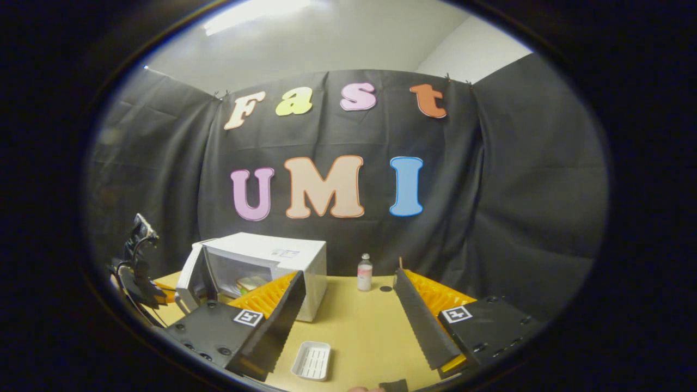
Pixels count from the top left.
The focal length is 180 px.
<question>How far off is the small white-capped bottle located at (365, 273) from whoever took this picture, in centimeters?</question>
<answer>68.2</answer>
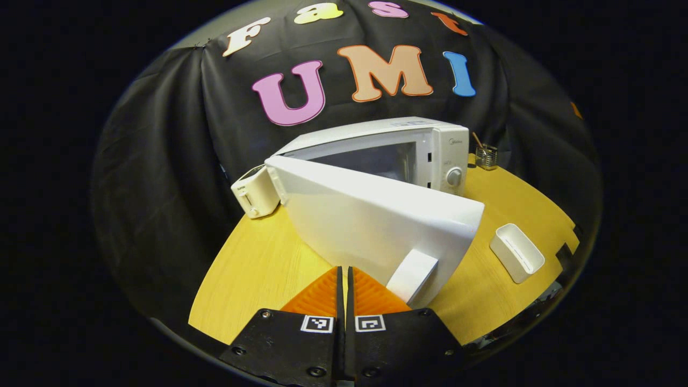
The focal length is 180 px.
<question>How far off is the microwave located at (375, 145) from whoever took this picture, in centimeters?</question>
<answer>28.0</answer>
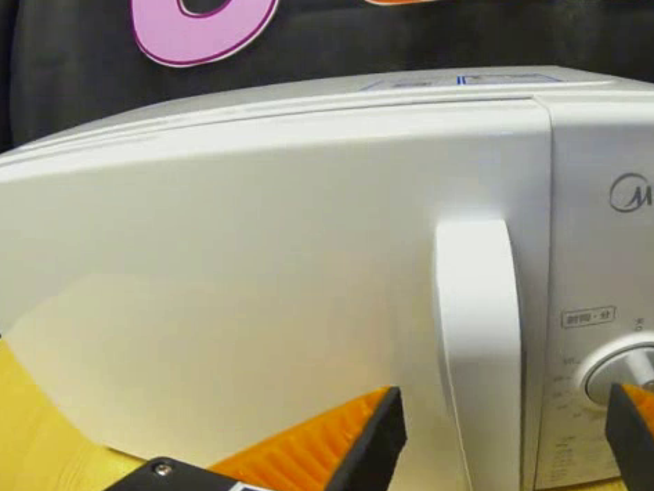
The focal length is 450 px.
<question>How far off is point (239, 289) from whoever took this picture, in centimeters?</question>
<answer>14.8</answer>
